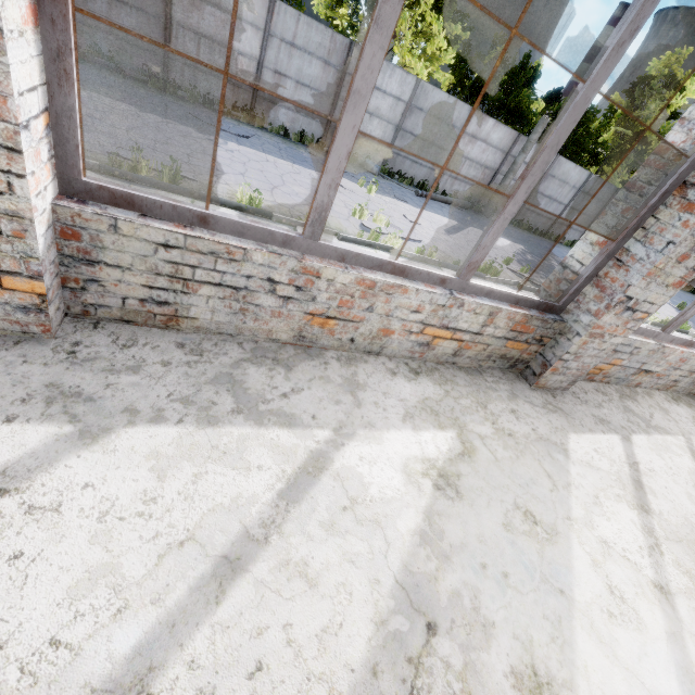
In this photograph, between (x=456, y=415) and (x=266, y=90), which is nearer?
(x=456, y=415)

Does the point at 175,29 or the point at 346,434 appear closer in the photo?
the point at 346,434

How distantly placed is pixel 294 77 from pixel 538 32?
89.5m

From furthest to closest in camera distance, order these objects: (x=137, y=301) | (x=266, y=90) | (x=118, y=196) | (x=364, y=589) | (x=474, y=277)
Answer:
1. (x=266, y=90)
2. (x=474, y=277)
3. (x=137, y=301)
4. (x=118, y=196)
5. (x=364, y=589)

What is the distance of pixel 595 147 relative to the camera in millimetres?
20953

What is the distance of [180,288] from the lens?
2109 mm

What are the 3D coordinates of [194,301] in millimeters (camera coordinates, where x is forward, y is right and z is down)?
(2191, -962, -291)

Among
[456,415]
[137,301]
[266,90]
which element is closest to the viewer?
[137,301]

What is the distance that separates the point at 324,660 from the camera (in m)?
1.33

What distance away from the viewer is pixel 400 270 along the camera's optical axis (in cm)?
256

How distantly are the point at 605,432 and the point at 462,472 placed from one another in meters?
2.13

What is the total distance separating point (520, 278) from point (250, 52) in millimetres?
12440

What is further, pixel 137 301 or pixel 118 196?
pixel 137 301

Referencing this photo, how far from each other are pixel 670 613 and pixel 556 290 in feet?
8.39

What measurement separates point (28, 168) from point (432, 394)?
8.85 ft

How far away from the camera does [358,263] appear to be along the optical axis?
95.7 inches

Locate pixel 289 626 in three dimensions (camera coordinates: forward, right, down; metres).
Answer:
(1.37, -0.23, 1.10)

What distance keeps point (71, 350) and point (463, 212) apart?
17473 mm

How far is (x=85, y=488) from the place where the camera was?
4.77ft

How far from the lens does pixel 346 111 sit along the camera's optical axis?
1791 mm

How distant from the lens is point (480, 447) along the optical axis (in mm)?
2584

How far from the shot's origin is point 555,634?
175 cm

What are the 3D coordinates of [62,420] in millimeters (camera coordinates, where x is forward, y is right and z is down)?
(1618, -1327, 341)
